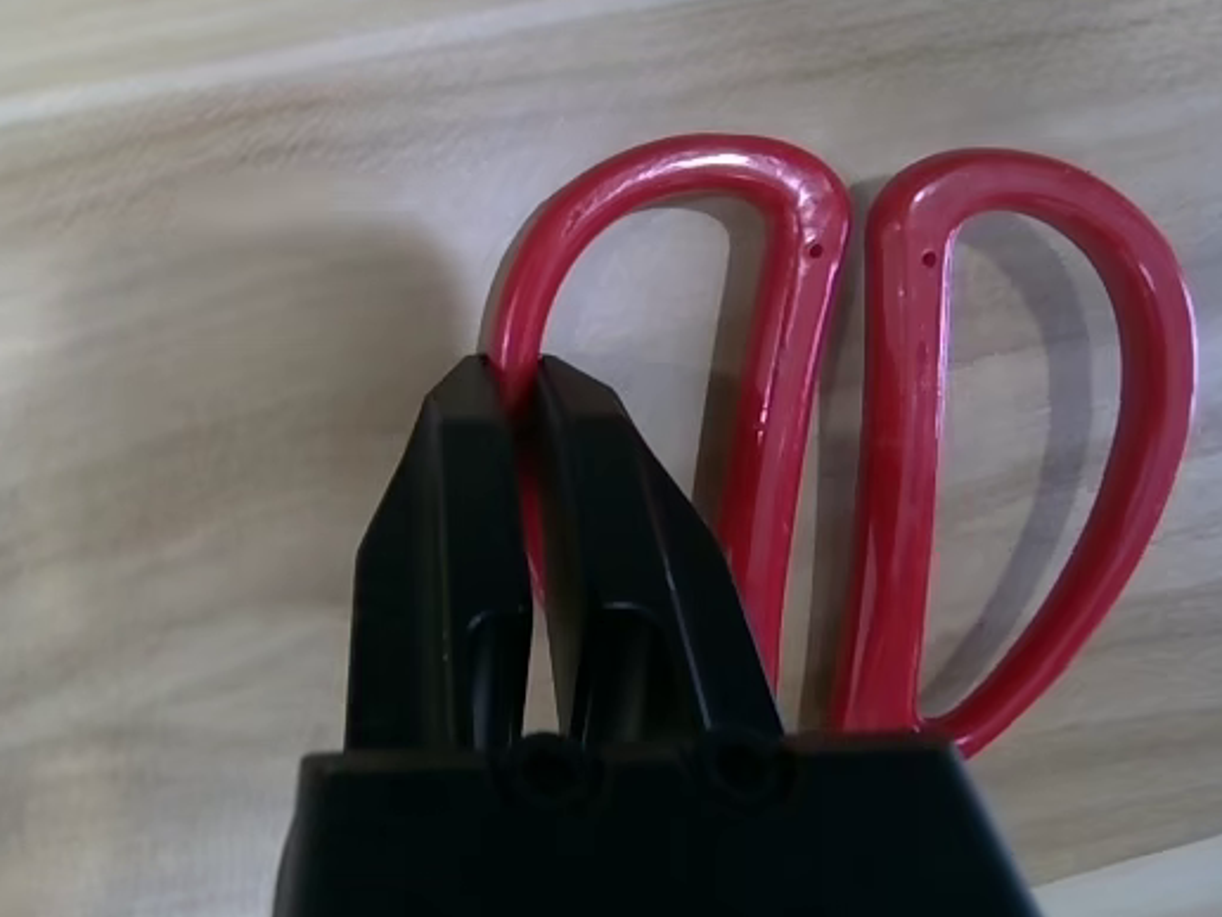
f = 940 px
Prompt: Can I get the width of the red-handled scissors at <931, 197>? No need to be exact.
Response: It measures about 5 centimetres.

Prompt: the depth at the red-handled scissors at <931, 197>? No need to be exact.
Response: Looks like 14 centimetres.

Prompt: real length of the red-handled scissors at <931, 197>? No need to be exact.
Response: About 9 centimetres, I think.

